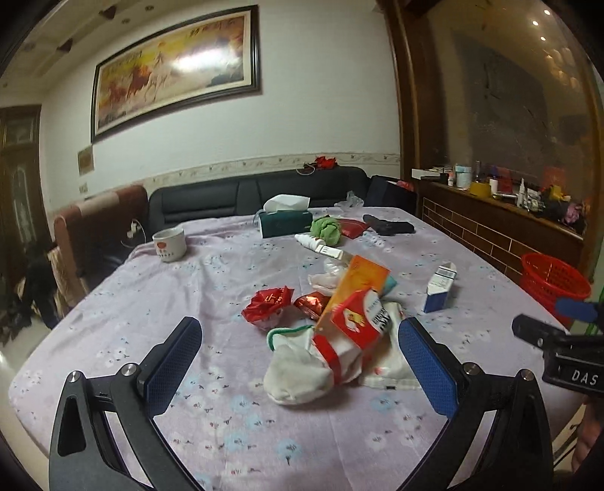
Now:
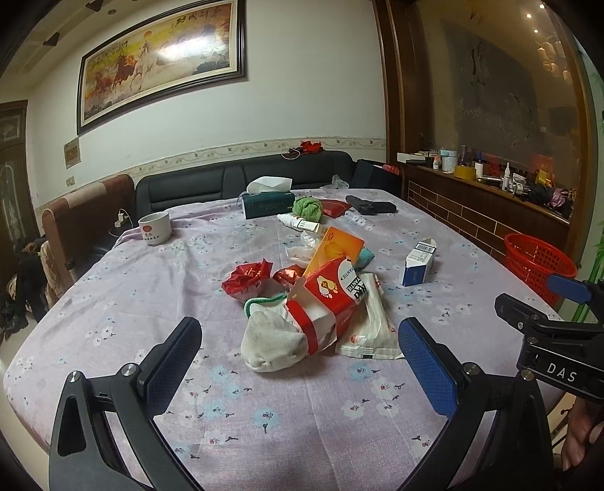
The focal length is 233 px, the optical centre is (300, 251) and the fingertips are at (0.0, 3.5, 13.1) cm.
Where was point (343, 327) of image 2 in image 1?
[367, 358]
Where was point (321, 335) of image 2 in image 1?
[344, 367]
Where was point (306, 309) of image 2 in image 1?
[332, 343]
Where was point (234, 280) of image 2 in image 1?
[255, 308]
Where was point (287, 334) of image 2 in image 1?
[314, 370]
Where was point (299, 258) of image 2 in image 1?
[322, 286]
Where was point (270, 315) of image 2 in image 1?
[296, 350]
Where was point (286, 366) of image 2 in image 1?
[311, 399]
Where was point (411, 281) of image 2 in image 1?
[432, 307]
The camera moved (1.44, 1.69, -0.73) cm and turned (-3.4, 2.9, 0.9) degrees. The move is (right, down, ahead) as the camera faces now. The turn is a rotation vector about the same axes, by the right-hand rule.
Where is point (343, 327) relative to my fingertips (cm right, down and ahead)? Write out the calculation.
Same point in image 1: (367, 358)
Lens distortion: too large to triangulate
Estimated depth: about 22.0 cm
Right of the camera: about 4.2 cm
Down from the camera: about 7.5 cm
From the fingertips = (right, down, depth) - fingertips = (4.2, 7.5, 22.0) - (0.0, 3.5, 13.1) = (4.2, 4.0, 8.9) cm
Would closing now pinch that exact spot? no
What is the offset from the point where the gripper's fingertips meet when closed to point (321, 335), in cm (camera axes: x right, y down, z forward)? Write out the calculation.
Same point in image 1: (344, 367)
Lens distortion: too large to triangulate
Estimated depth: about 20.7 cm
Right of the camera: about 1.9 cm
Down from the camera: about 7.8 cm
From the fingertips = (right, down, depth) - fingertips = (1.9, 7.8, 20.7) - (0.0, 3.5, 13.1) = (1.9, 4.3, 7.6) cm
Would closing now pinch that exact spot? no
